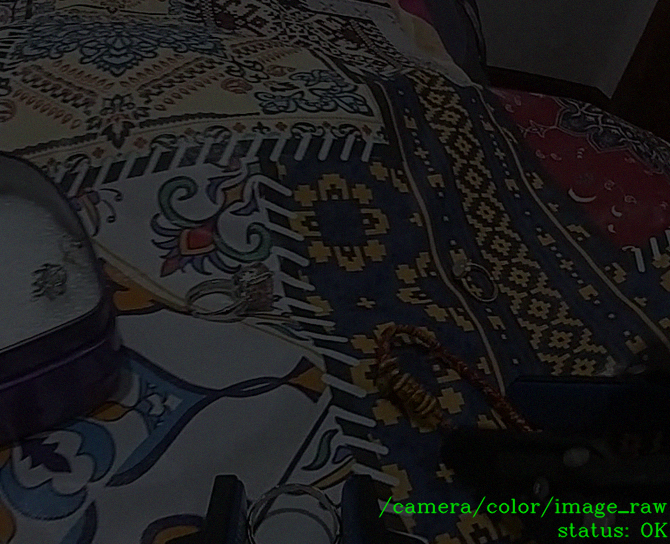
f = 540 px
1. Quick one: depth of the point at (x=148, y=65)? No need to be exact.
The point at (x=148, y=65) sits about 228 millimetres away.
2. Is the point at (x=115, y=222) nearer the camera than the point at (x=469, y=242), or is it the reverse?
That's the point at (x=115, y=222).
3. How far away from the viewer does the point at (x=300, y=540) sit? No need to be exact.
123 millimetres from the camera.
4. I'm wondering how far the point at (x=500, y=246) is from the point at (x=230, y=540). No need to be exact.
188 millimetres or so.
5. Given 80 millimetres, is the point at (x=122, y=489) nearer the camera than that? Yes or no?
no
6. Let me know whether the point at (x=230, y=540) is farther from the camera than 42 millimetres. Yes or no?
yes
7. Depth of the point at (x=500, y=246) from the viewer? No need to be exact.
It's roughly 239 millimetres from the lens.
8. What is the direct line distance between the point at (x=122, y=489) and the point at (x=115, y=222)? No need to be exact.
My estimate is 106 millimetres.
